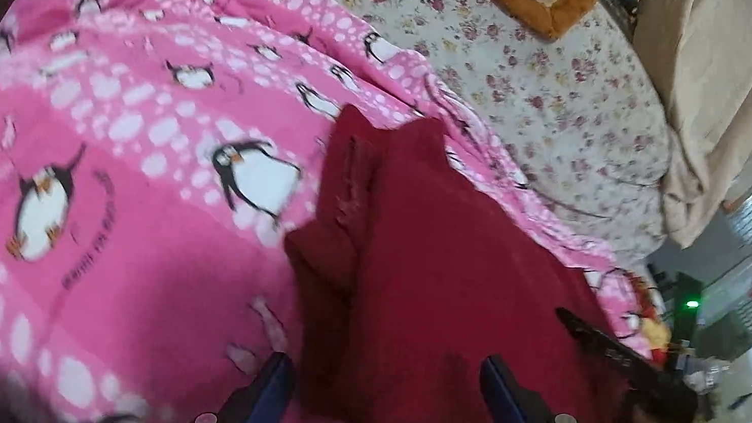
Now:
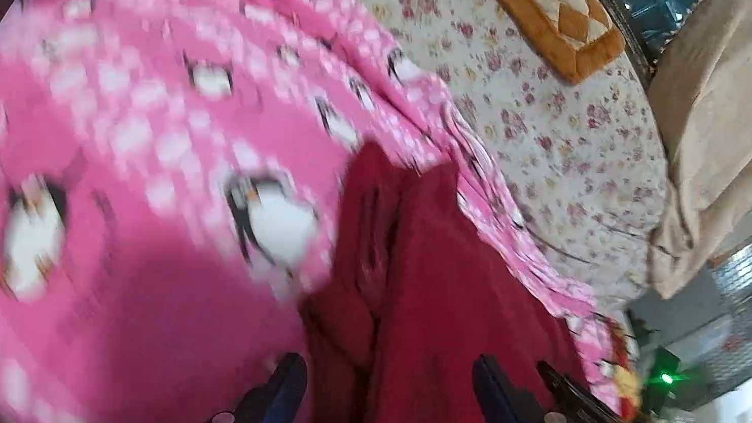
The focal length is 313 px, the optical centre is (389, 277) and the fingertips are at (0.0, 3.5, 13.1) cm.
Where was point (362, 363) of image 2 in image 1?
[344, 288]
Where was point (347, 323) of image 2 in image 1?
[329, 254]
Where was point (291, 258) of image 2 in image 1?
[275, 205]
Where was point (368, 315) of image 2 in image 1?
[351, 246]
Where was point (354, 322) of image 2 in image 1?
[337, 252]
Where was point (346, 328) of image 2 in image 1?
[329, 259]
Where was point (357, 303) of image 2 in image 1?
[339, 236]
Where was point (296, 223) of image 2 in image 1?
[279, 177]
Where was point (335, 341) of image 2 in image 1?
[318, 271]
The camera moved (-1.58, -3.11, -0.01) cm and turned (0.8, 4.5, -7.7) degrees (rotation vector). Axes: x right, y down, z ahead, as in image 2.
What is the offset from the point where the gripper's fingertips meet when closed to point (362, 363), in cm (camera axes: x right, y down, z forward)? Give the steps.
Match in image 1: (344, 288)
Lens distortion: small
With the camera's turn undone = (344, 288) rotated by (-0.8, -4.5, 7.7) degrees = (317, 285)
Parallax in y = 285 − 363 = -78 px
Pixels from centre = 285 − 277 = 8 px
Depth = (focal length × move down − pixels from centre × move ahead) ÷ parallax = (313 × (-3.11) − 8 × (-0.01)) ÷ (-78) = (-973.43 − (-0.08)) ÷ (-78) = -973.35 ÷ (-78) = 12.5 cm
Right of the camera ≈ -1.1 cm
Down from the camera ≈ 3.6 cm
Offset = (right, down, depth) − fingertips = (-1.1, 3.6, 12.5) − (0.0, 3.5, 13.1) = (-1.1, 0.1, -0.6) cm
Would closing now pinch that exact spot? yes
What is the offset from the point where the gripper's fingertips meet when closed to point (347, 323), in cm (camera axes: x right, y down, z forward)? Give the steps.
Match in image 1: (329, 254)
Lens distortion: small
With the camera's turn undone = (329, 254) rotated by (-0.8, -4.5, 7.7) degrees = (307, 248)
Parallax in y = 248 − 323 = -75 px
Pixels from centre = 248 − 277 = -29 px
Depth = (focal length × move down − pixels from centre × move ahead) ÷ parallax = (313 × (-3.11) − (-29) × (-0.01)) ÷ (-75) = (-973.43 − 0.29) ÷ (-75) = -973.72 ÷ (-75) = 13.0 cm
Right of the camera = (x − centre x) × depth ÷ focal length = (347 − 389) × 13.0 ÷ 313 = -1.7 cm
Down from the camera = (y − centre y) × depth ÷ focal length = (323 − 277) × 13.0 ÷ 313 = 1.9 cm
Offset = (right, down, depth) − fingertips = (-1.7, 1.9, 13.0) − (0.0, 3.5, 13.1) = (-1.7, -1.6, -0.1) cm
Would closing now pinch that exact spot? maybe
